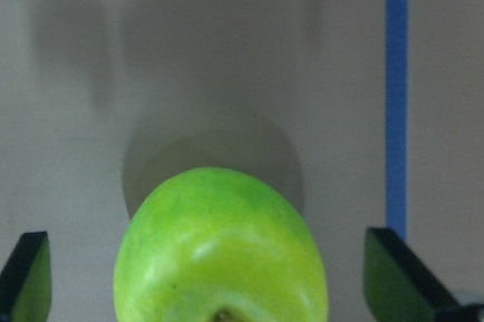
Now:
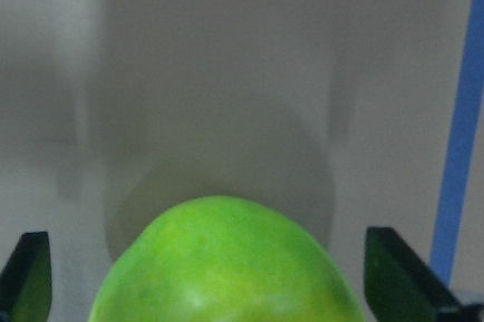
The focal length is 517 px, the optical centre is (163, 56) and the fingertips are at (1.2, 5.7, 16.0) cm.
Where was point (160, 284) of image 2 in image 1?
[150, 232]
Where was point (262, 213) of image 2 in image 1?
[227, 174]
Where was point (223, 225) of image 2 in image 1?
[194, 186]
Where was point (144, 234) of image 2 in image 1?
[144, 202]
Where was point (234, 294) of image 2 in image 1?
[199, 232]
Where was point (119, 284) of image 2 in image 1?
[128, 238]
